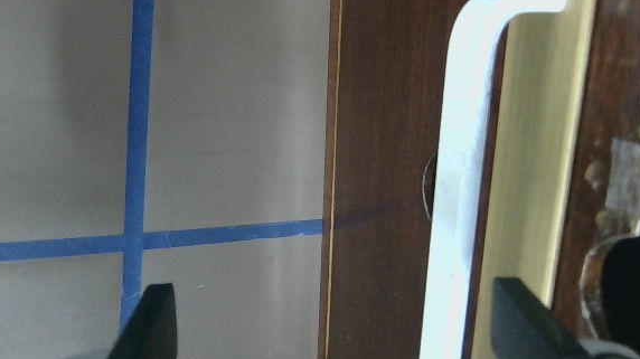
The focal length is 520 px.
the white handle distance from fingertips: 9.3 cm
